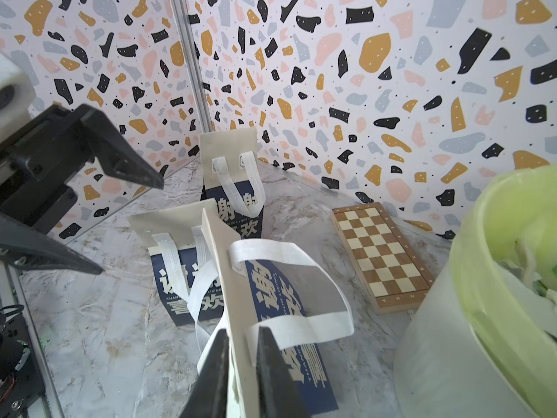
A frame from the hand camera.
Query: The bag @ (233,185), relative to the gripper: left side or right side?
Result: left
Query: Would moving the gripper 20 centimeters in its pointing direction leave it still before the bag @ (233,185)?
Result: Yes.
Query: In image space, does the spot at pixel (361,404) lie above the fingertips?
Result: No.
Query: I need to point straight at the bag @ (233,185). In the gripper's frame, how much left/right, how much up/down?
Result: 2.5 centimeters left, 9.0 centimeters down.
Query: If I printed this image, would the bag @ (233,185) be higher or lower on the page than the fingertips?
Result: Higher.
